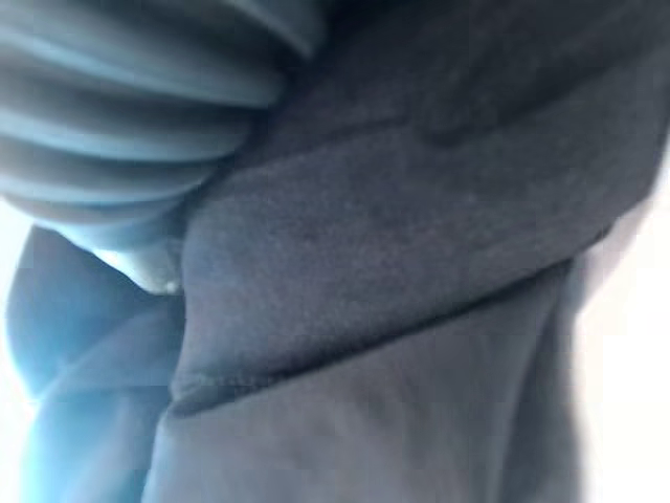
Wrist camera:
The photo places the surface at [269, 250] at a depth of 67mm.
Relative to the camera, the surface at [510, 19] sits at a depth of 65mm.
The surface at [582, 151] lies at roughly 75mm from the camera.
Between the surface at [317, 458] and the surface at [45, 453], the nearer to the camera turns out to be the surface at [317, 458].
